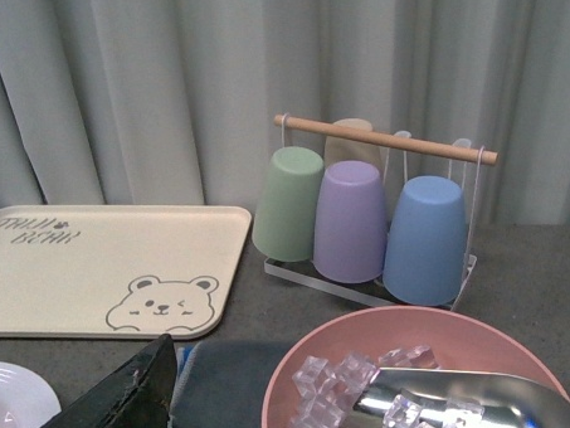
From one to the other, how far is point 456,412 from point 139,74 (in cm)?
53.5

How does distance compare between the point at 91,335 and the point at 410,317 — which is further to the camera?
the point at 91,335

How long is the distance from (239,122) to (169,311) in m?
0.262

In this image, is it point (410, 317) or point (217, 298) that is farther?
point (217, 298)

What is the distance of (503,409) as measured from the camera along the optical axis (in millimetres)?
301

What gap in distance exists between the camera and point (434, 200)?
0.427m

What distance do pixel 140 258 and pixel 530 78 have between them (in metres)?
0.563

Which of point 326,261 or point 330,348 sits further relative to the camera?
point 326,261

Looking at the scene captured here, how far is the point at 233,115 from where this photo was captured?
26.41 inches

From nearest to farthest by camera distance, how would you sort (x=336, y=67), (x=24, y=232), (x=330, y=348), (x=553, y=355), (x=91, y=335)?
1. (x=330, y=348)
2. (x=553, y=355)
3. (x=91, y=335)
4. (x=336, y=67)
5. (x=24, y=232)

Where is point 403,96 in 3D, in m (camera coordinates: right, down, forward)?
(0.155, -0.154, 0.650)

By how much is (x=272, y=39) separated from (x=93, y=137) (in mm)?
303

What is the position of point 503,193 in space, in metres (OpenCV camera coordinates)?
(0.326, -0.031, 0.722)

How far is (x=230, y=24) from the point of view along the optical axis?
60.8 centimetres

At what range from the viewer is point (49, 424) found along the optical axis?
7.5 centimetres

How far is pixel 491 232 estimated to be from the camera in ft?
2.250

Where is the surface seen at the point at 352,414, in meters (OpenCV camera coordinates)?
(0.046, 0.137, 0.333)

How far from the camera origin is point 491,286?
57.3cm

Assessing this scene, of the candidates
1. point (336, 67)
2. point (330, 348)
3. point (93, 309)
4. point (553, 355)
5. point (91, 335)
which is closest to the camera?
point (330, 348)

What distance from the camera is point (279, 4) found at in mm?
584

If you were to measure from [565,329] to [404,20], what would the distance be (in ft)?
1.305

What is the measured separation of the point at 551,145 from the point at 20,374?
0.673 metres

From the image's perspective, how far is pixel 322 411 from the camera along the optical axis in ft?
1.117
